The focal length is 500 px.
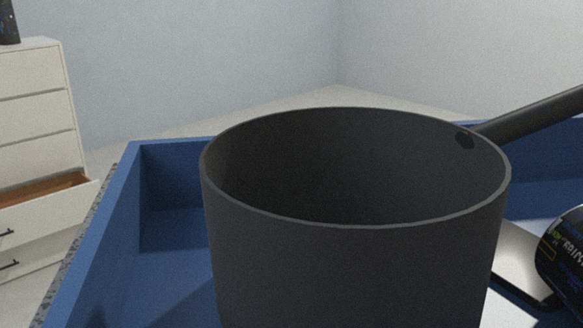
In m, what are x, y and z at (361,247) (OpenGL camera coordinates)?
(0.035, -0.041, -0.245)

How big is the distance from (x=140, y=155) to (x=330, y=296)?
0.899 feet

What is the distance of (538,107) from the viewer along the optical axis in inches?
14.88

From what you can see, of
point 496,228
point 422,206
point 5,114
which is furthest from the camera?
point 5,114

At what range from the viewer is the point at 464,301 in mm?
285

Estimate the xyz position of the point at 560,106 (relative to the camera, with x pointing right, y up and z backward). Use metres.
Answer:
(0.206, 0.044, -0.380)

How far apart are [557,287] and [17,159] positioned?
2.003 m

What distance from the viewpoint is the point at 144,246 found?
1.440ft

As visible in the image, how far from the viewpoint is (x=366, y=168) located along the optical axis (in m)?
0.438

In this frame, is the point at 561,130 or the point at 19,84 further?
the point at 19,84

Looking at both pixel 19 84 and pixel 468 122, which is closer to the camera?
pixel 468 122

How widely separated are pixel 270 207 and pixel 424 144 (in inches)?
5.53

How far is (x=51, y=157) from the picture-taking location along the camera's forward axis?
6.526 feet

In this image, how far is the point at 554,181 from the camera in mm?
541

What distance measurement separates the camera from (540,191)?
0.522 meters

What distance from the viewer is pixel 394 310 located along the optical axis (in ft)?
0.865

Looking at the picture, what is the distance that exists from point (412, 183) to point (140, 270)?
0.237 meters
